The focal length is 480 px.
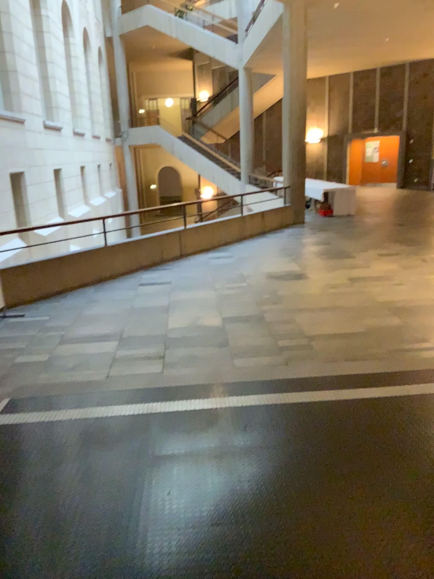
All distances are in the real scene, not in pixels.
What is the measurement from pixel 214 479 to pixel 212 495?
0.13 m

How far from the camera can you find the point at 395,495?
7.56 ft

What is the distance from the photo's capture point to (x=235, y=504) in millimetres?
2299

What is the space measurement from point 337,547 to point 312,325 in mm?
2946

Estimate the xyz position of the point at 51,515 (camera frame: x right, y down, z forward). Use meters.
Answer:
(-0.78, 1.10, 2.28)

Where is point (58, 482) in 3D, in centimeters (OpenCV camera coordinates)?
(-83, 105, 254)

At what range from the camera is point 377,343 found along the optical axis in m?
4.34

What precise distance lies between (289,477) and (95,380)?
195 cm

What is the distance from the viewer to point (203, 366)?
406cm

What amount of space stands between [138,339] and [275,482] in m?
2.51

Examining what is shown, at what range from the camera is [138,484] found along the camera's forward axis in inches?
97.9

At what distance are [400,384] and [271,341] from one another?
1299 millimetres

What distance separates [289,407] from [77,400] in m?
1.53

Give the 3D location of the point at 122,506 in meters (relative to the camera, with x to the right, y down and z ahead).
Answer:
(-0.45, 1.07, 2.32)

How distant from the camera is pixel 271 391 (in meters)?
3.52

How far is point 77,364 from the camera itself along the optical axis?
13.8 feet

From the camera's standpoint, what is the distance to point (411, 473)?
246 centimetres

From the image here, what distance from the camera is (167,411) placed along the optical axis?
10.7 feet
